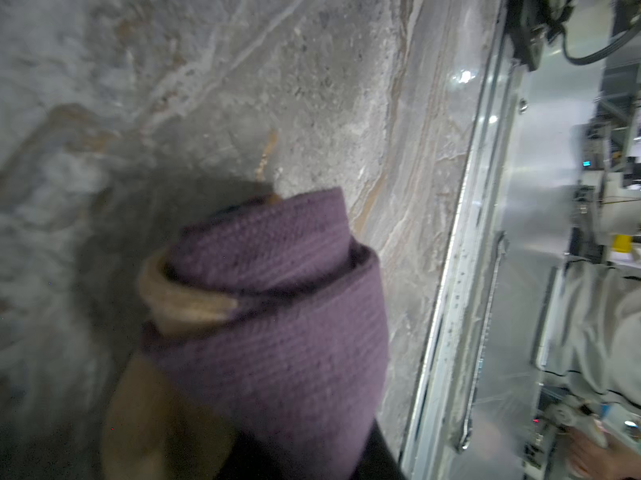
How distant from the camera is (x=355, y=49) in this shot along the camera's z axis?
9.8cm

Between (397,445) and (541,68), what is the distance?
1.153ft

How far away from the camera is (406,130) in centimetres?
12.8

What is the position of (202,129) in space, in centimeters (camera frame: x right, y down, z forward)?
(-3.0, -2.7, 6.7)

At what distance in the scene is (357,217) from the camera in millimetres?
114

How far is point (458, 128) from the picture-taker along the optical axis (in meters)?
0.17

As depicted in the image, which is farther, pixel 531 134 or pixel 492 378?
pixel 492 378

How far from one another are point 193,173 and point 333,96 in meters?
0.06

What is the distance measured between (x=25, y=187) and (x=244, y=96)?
51 millimetres

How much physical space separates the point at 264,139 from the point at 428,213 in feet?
0.36

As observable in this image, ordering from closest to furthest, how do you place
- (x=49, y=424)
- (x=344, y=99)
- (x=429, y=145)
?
(x=49, y=424) < (x=344, y=99) < (x=429, y=145)

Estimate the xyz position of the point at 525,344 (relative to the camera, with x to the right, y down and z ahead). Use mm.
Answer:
(306, 146, 423)

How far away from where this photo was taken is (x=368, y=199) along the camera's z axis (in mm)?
117

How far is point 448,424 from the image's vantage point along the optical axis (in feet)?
0.72

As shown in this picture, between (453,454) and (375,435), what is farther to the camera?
(453,454)

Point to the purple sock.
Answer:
(275,332)

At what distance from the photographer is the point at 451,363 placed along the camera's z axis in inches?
8.46

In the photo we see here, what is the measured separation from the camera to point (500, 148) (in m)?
0.22
